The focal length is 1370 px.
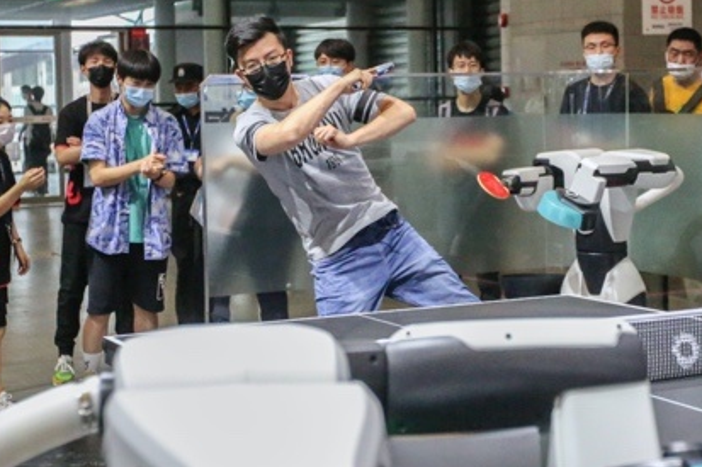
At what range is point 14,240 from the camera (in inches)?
260

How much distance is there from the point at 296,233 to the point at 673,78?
1875 mm

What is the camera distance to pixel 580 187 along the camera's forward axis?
550cm

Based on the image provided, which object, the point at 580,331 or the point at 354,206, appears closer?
the point at 580,331

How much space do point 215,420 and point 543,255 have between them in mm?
6364

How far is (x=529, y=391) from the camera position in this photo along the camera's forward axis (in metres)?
1.08

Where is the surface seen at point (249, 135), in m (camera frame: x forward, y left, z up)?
(4.64, 0.35, 0.33)

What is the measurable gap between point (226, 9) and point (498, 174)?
26.8 ft

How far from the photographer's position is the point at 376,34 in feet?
49.6

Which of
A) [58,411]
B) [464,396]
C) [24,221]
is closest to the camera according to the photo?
[58,411]

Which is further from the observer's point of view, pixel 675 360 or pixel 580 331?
pixel 675 360

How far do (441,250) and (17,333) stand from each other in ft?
10.4

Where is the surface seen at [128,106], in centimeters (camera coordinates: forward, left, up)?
(644, 105, 60)

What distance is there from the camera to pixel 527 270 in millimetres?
6976

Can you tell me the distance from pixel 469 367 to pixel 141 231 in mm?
5399

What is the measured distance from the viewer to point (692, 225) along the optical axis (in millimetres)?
6373

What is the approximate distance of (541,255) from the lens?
22.9ft

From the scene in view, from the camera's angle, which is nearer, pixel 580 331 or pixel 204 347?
pixel 204 347

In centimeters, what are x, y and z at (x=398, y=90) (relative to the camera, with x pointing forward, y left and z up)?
(669, -23, 70)

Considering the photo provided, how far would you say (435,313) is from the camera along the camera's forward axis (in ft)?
11.9

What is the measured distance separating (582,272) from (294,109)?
1.67 metres

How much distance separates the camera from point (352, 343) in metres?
1.08

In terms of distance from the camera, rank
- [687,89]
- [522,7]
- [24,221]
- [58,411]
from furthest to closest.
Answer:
[24,221] > [522,7] > [687,89] > [58,411]
